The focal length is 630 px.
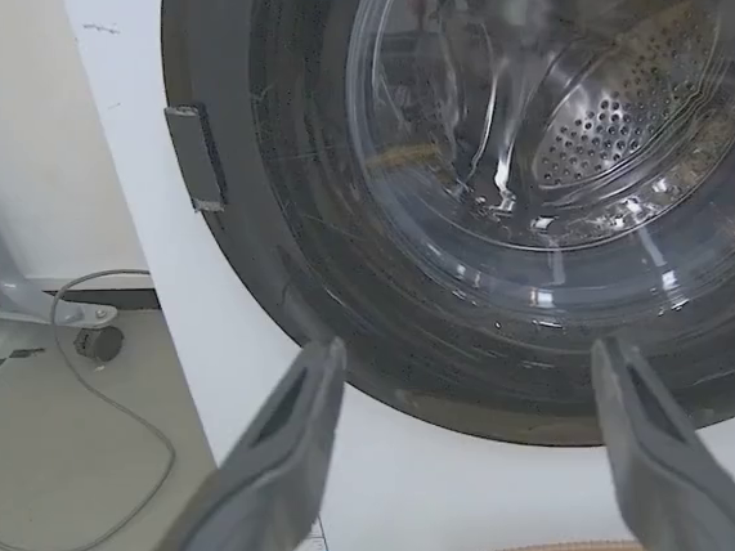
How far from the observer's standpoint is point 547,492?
1.791 ft

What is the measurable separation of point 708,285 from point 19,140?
0.98 metres

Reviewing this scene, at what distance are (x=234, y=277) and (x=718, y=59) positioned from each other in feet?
1.18

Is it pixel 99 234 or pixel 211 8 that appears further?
pixel 99 234

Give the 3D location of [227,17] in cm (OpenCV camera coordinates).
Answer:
(-7.3, -13.5, 35.5)

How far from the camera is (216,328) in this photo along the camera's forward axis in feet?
1.62

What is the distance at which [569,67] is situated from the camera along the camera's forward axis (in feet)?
1.35

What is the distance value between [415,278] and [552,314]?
0.355ft

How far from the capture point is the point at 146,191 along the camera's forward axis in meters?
0.44

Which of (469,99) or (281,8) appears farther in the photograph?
(469,99)

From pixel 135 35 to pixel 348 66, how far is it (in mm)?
119

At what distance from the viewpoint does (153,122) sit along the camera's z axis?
16.30 inches

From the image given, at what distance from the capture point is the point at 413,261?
1.478ft

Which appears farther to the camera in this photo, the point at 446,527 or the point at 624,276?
the point at 446,527

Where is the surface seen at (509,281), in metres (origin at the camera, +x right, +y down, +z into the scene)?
(0.106, 0.004, 0.473)

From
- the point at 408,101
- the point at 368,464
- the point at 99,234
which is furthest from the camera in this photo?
the point at 99,234

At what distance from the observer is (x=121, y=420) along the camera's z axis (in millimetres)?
925

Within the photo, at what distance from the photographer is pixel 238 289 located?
0.47 metres

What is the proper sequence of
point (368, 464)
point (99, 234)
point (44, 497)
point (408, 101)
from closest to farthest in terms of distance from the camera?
point (408, 101) → point (368, 464) → point (44, 497) → point (99, 234)

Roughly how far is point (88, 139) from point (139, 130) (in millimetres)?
657

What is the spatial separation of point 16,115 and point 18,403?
41.9cm

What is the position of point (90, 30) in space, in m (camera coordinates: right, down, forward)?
(-0.155, -0.138, 0.391)

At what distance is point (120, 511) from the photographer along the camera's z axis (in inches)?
30.72
